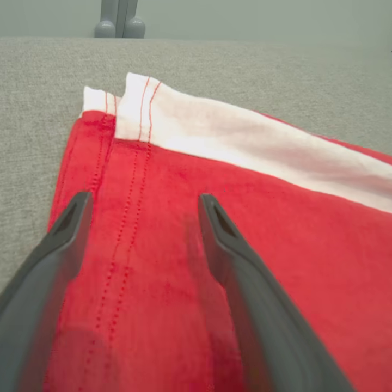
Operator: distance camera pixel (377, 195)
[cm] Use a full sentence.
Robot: As far as I can tell, pixel (377, 195) is 16.6 centimetres from the camera.
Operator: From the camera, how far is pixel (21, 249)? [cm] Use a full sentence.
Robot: The range from the camera to pixel (21, 249) is 7.7 centimetres.
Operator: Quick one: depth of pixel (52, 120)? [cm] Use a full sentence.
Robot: Pixel (52, 120) has a depth from the camera of 11.2 centimetres.
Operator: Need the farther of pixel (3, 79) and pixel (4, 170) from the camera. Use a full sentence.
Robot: Between pixel (4, 170) and pixel (3, 79), the one that lies farther from the camera is pixel (3, 79).
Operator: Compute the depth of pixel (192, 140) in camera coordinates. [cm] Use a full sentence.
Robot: From the viewpoint of this photo, pixel (192, 140) is 14.4 centimetres away.
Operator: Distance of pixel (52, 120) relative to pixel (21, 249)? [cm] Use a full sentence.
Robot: As the crow flies, pixel (21, 249) to pixel (52, 120) is 6.5 centimetres.
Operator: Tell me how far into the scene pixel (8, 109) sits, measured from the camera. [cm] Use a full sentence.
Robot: Along the camera's viewing axis, pixel (8, 109) is 10.4 centimetres out.
